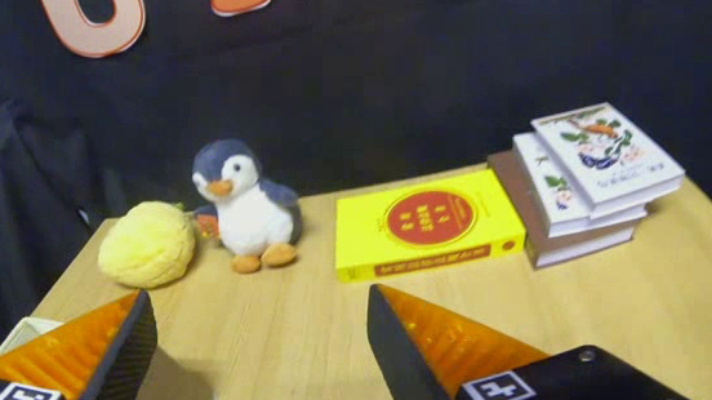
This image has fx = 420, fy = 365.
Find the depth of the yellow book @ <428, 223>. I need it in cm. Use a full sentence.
The yellow book @ <428, 223> has a depth from the camera of 60.7 centimetres.

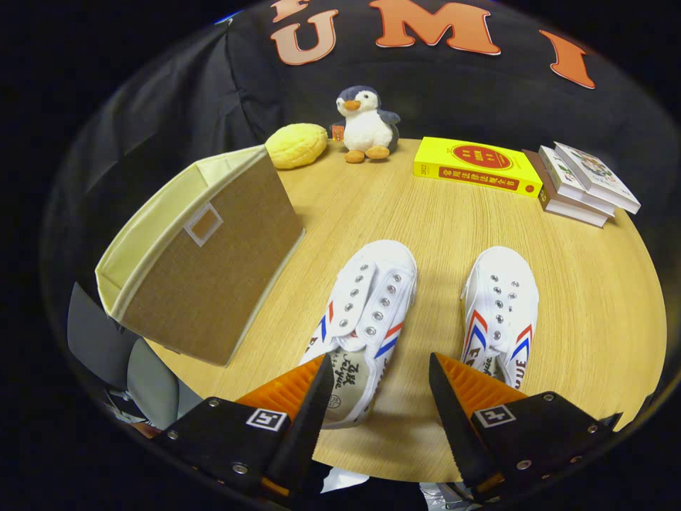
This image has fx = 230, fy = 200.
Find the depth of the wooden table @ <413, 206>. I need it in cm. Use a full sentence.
The wooden table @ <413, 206> has a depth from the camera of 36.9 centimetres.

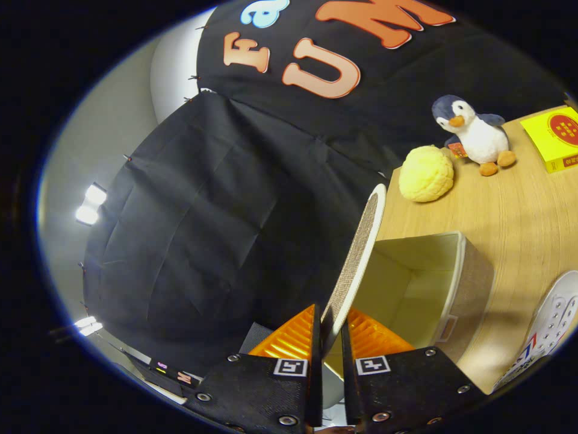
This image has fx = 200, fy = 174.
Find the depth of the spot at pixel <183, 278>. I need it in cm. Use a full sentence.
The spot at pixel <183, 278> has a depth from the camera of 84.7 centimetres.

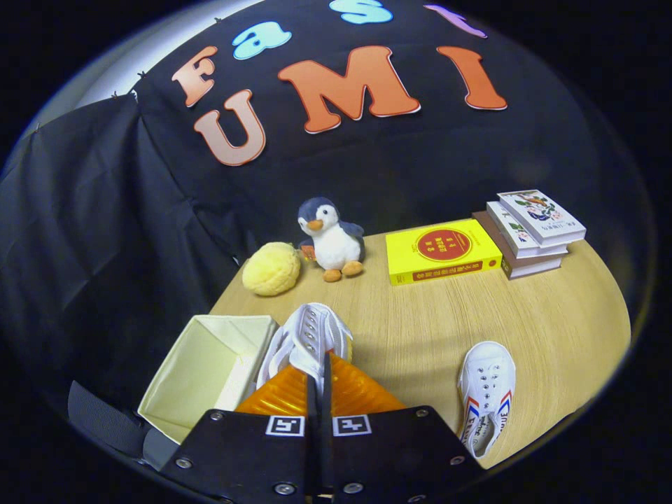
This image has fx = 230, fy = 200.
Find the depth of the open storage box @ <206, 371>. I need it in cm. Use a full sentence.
The open storage box @ <206, 371> has a depth from the camera of 32.3 centimetres.

